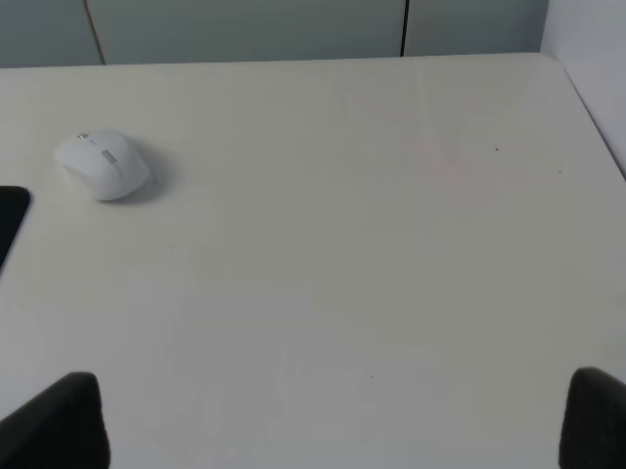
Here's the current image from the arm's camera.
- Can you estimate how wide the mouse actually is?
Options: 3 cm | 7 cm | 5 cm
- 7 cm
